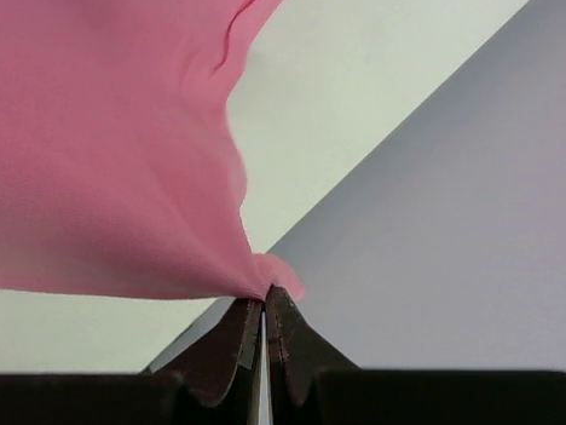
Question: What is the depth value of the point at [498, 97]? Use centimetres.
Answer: roughly 37.4 centimetres

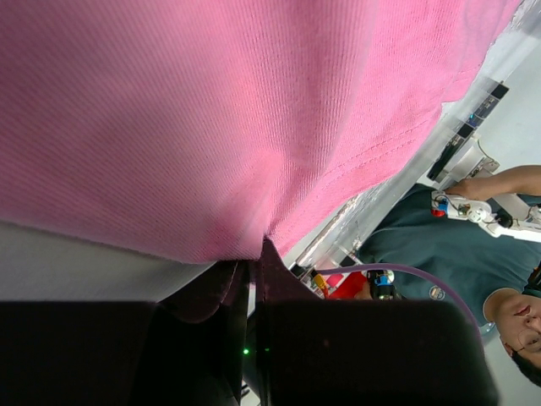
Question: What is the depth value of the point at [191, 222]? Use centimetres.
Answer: roughly 9.4 centimetres

